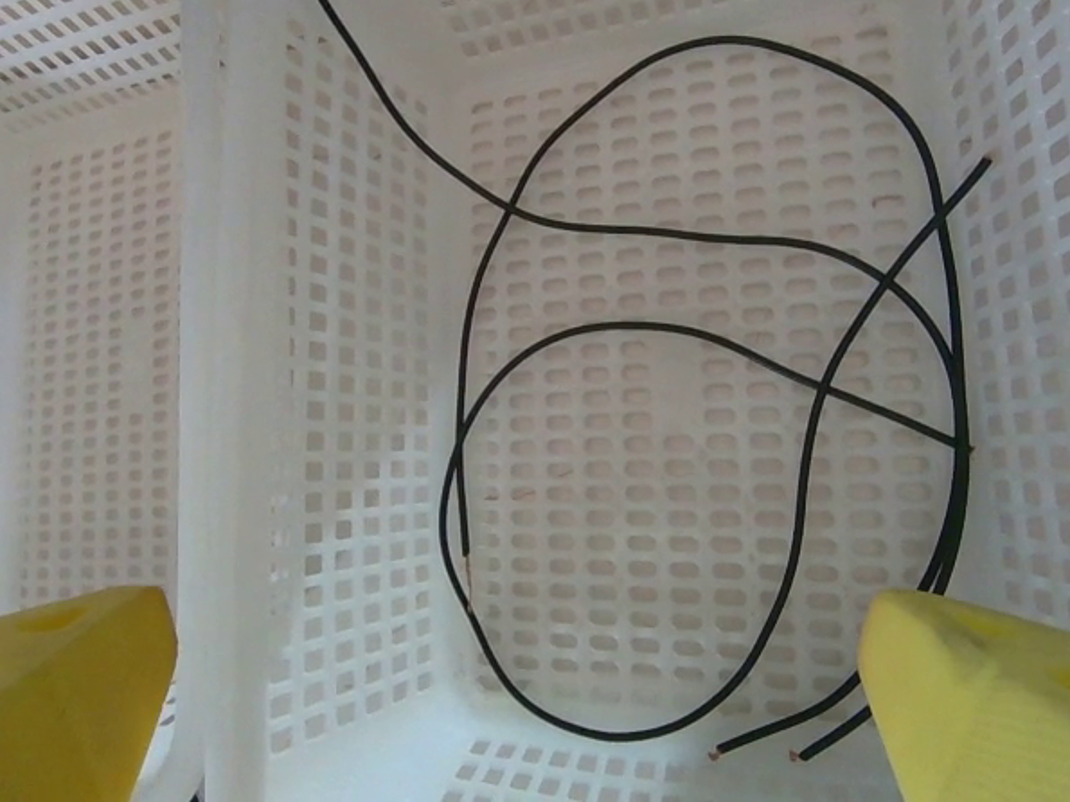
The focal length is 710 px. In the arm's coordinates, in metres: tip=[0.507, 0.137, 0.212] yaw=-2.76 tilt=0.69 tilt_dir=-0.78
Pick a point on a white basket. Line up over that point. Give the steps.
White basket: pixel (241, 389)
Where the gripper would land: (667, 530)
Offset right in the picture ≈ -0.120 m
Offset up in the picture ≈ 0.046 m
Picture right, in the arm's axes = (cos(yaw), sin(yaw)) = (cos(-2.76), sin(-2.76)) = (-0.928, -0.372)
Picture up, in the arm's axes = (-sin(yaw), cos(yaw)) = (0.372, -0.928)
Move = offset right × picture right + offset up × picture up = -0.120 × (-0.928, -0.372) + 0.046 × (0.372, -0.928) = (0.128, 0.002) m
Goal = tip + move = (0.507, 0.137) + (0.128, 0.002) = (0.635, 0.139) m
Distance to move = √(0.128² + 0.002²) = 0.128 m
Lined up before moving (within 0.02 m)? 0.128 ≥ 0.02, so no
